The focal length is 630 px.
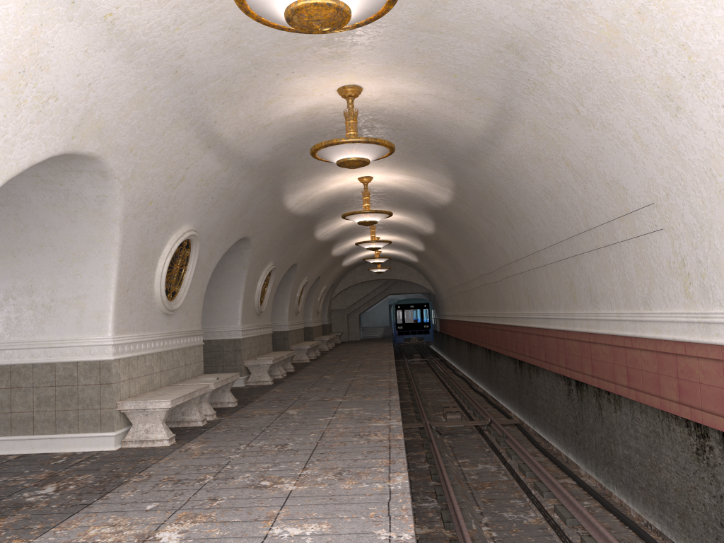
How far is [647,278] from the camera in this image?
6.05 metres

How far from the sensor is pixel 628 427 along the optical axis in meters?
7.11

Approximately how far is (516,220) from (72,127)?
22.6ft

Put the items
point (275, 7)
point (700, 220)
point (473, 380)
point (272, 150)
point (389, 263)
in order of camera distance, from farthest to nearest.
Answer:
point (389, 263), point (473, 380), point (272, 150), point (700, 220), point (275, 7)

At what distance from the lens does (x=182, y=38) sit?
204 inches

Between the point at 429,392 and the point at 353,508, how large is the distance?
15395 mm

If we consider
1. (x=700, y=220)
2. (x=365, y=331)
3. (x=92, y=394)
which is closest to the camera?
(x=700, y=220)

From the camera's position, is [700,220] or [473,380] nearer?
[700,220]

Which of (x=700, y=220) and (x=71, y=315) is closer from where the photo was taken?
(x=700, y=220)

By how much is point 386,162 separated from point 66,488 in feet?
24.6

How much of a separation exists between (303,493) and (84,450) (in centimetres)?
327

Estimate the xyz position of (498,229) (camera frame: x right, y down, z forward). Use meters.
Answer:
(2.48, -0.77, 11.43)

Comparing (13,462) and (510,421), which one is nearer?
(13,462)

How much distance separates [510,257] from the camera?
460 inches

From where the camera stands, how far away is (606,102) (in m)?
5.21

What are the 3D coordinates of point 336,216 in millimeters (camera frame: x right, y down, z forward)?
(-653, -1386, 15864)

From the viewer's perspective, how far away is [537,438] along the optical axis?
11.2 m

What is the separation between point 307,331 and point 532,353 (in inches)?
572

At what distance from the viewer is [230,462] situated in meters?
5.94

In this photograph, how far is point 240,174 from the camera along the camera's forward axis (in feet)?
29.2

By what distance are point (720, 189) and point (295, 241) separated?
11.7m

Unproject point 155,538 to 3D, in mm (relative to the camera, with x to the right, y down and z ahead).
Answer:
(-1291, 1666, 3914)

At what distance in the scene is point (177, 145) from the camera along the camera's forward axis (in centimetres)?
673
